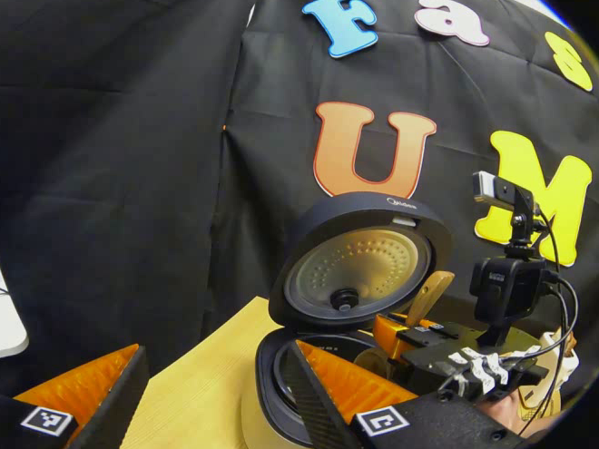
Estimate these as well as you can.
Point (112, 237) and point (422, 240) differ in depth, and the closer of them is point (422, 240).
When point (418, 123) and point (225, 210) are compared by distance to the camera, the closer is point (418, 123).
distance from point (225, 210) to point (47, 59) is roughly 75.0 cm
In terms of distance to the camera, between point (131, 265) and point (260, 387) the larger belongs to point (131, 265).
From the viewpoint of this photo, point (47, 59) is 40.9 cm away.
